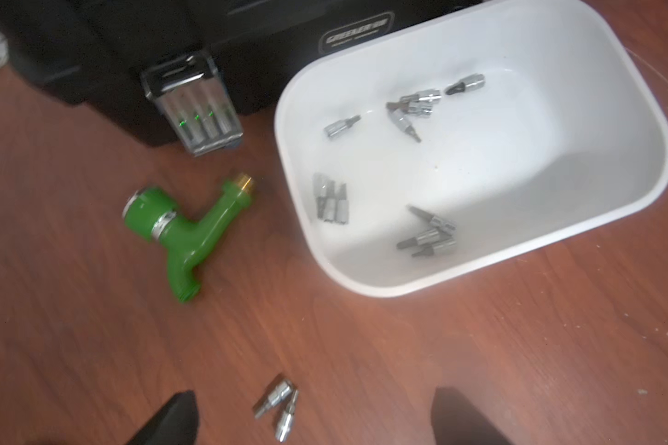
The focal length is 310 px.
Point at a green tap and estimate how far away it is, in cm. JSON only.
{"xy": [150, 214], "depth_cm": 24.3}
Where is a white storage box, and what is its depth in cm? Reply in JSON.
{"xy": [543, 155], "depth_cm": 26.4}
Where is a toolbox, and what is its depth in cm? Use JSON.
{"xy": [169, 32], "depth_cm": 17.9}
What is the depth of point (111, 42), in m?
0.172
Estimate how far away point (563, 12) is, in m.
0.233
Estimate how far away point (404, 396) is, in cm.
23.7
